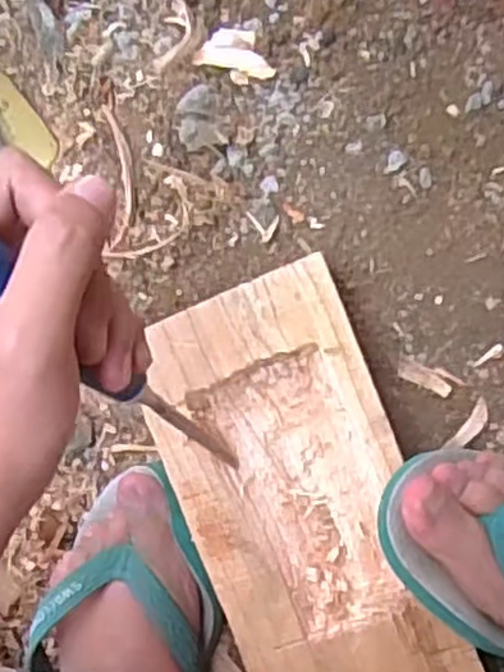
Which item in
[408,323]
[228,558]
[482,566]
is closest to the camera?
[482,566]

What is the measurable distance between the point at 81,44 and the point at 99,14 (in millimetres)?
23

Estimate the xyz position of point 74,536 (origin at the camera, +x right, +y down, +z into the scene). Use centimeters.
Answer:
(-10.8, 12.3, 49.6)

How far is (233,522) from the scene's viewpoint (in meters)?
0.438

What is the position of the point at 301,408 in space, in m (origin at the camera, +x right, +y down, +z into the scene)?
(0.026, 0.040, 0.447)

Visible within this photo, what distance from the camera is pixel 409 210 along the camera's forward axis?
0.483 m

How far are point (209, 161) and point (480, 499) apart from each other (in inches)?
9.71

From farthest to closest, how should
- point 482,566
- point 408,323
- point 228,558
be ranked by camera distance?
point 408,323 > point 228,558 > point 482,566

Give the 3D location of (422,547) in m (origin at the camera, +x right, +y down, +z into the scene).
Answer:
(0.083, 0.102, 0.396)

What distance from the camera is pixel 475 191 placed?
478 millimetres

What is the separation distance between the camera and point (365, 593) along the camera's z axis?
434mm

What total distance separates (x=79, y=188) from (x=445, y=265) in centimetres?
27.1

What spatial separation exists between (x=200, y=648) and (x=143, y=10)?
14.85 inches

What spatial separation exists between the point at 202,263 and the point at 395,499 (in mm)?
187

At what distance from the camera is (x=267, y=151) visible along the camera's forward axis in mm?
498

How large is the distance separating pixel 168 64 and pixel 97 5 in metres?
0.069

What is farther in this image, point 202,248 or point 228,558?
point 202,248

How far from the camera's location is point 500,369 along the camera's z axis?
1.555 feet

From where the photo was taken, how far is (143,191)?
511mm

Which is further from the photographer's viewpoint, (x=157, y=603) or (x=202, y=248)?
(x=202, y=248)

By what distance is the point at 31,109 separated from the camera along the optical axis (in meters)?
0.538

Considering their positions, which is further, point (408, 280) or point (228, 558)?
point (408, 280)

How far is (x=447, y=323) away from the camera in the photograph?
0.479m
